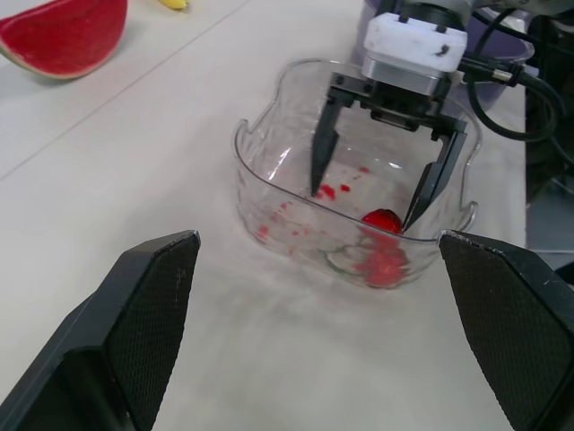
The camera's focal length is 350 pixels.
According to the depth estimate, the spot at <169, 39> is 40.6 cm from the camera.
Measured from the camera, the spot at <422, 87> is 16.8 cm away.
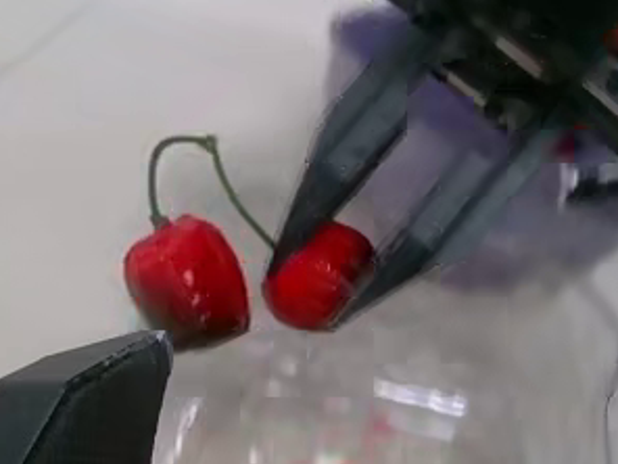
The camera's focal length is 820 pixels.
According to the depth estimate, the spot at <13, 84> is 44.8 cm from the camera.
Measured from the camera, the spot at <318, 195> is 21.4 cm away.
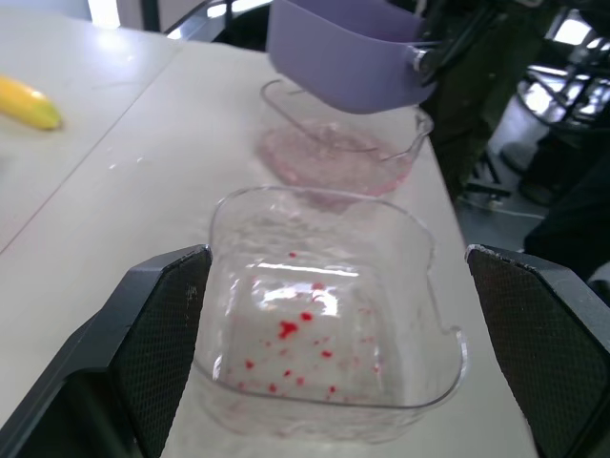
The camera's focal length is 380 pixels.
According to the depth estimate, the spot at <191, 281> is 8.6 cm from the camera.
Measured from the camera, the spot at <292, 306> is 28.7 cm away.
